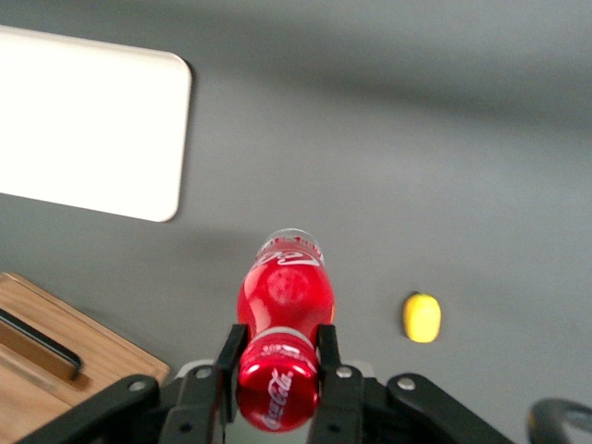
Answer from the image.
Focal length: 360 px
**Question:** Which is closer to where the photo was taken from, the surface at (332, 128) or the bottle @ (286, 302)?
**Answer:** Pretty sure it's the bottle @ (286, 302).

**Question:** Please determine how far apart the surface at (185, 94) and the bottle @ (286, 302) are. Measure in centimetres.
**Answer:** ~50.5 cm

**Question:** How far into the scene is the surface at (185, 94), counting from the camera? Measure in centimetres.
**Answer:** 55.7 cm or so.

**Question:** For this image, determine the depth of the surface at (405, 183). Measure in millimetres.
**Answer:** Roughly 557 mm from the viewpoint.

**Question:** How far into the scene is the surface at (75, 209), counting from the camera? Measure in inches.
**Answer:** The surface at (75, 209) sits about 23.6 in away.

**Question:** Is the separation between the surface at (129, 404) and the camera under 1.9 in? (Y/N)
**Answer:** N

